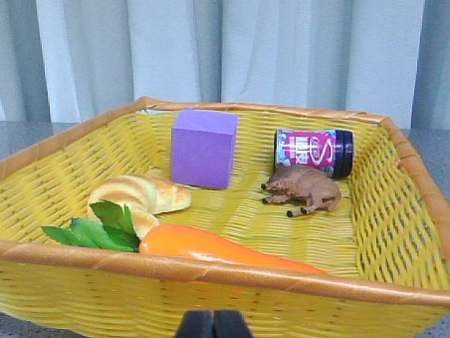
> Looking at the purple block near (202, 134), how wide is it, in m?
0.059 meters
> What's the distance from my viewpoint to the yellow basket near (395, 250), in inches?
11.9 inches
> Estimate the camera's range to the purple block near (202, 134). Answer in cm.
46.1 centimeters
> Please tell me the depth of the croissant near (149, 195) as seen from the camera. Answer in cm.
40.0 centimeters
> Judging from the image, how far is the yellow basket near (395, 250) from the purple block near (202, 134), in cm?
22.4 centimeters
